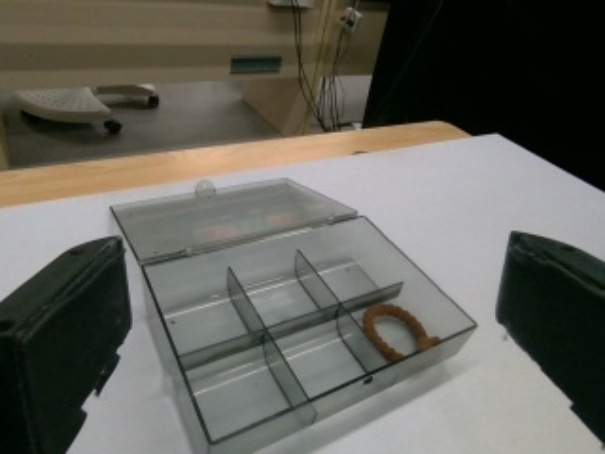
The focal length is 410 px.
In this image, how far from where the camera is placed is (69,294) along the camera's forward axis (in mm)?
67

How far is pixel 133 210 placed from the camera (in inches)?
14.02

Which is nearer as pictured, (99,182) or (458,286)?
(458,286)

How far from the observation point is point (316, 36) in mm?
1545

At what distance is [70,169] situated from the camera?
42.5 centimetres

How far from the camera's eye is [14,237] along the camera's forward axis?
30.7 centimetres

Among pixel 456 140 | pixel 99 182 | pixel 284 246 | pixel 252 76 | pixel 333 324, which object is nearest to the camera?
pixel 333 324

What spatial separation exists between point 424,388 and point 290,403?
0.307 feet

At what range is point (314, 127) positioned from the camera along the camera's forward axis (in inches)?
71.80

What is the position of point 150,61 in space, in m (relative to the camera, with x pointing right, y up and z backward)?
(-0.503, 0.546, -1.315)

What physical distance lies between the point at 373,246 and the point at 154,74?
127.4 centimetres

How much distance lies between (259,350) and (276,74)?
57.93 inches

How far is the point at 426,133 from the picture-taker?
0.68m

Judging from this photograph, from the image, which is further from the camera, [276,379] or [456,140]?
[456,140]

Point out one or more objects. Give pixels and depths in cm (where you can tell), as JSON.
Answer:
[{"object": "ring", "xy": [394, 331]}, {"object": "box", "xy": [267, 331], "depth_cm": 25.5}]

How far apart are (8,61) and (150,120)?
0.74 metres

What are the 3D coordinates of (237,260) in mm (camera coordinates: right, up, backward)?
(-48, -24, -299)

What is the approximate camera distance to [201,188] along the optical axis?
1.288ft
